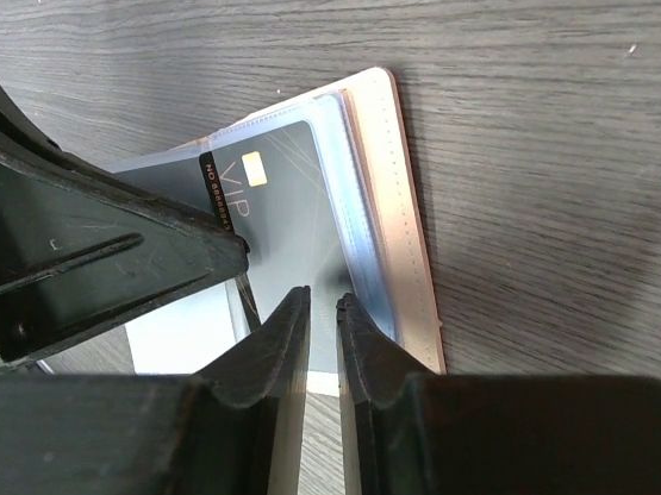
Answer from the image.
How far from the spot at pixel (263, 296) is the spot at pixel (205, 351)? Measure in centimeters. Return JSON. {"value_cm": 4.9}
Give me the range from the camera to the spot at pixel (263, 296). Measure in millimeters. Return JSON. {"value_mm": 170}
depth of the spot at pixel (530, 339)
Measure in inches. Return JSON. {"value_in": 4.7}
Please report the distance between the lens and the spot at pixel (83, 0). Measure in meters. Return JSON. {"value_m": 0.244}
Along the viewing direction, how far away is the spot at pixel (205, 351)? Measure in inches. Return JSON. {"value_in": 7.8}
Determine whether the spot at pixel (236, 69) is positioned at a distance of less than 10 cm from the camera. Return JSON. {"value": false}
